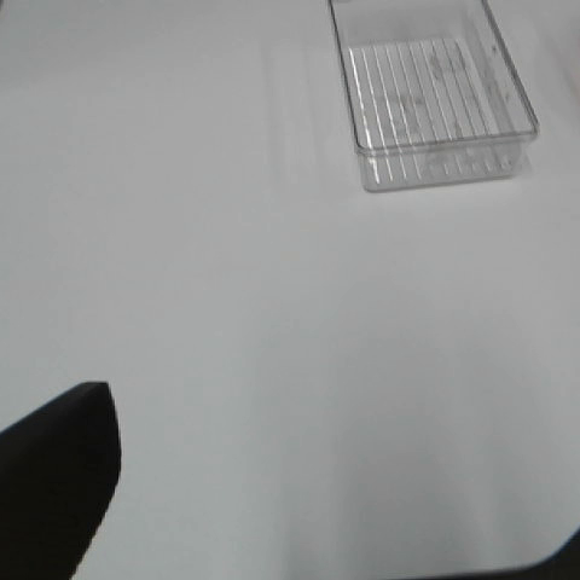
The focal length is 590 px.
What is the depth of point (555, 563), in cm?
31.3
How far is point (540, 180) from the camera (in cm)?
46.3
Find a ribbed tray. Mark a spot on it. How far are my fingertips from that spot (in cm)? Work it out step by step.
Where the fingertips would meet: at (355, 419), depth ≈ 12.1 cm
Ribbed tray: at (436, 92), depth ≈ 51.9 cm
Ahead = object depth - fingertip depth = 51.9 - 12.1 = 39.8 cm
Right of the fingertips ≈ 7.0 cm
Down from the fingertips ≈ -18.0 cm
Total distance = √(ahead² + right² + down²) = √(39.8² + 7.0² + (-18.0)²) = 44.2 cm
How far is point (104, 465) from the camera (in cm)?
11.3
